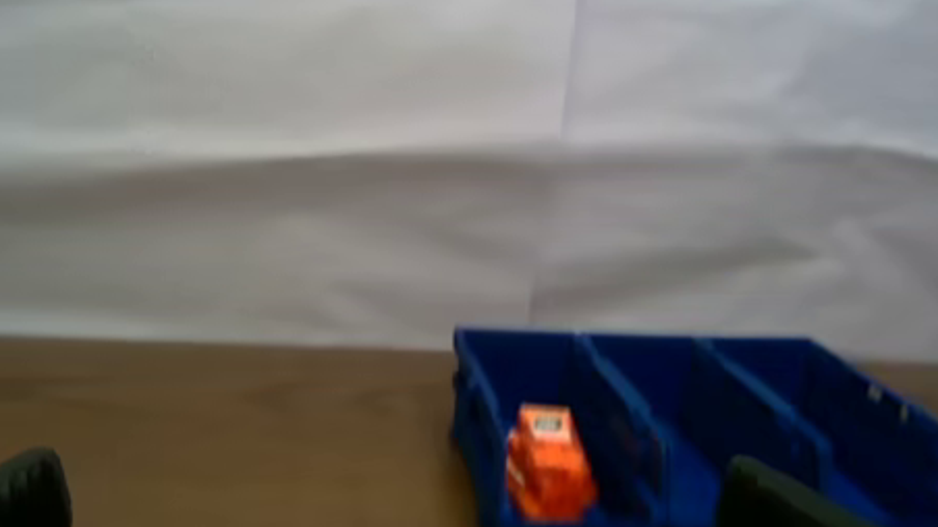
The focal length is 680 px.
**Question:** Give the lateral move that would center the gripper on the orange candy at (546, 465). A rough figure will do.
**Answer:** About 9 centimetres right.

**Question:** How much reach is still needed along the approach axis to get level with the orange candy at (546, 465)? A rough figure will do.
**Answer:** 25 centimetres in the pointing direction.

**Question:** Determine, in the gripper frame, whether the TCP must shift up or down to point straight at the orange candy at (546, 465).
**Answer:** It's down.

